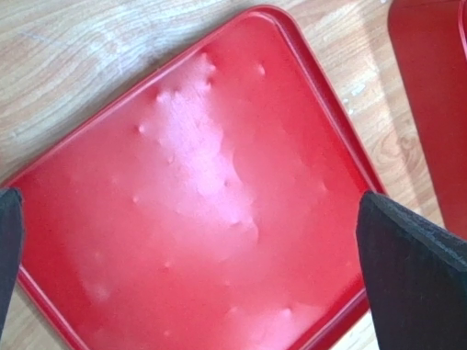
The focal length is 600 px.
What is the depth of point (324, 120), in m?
0.336
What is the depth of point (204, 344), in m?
0.320
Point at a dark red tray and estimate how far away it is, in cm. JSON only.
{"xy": [194, 281], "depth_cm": 31.4}
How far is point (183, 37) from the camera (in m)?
0.299
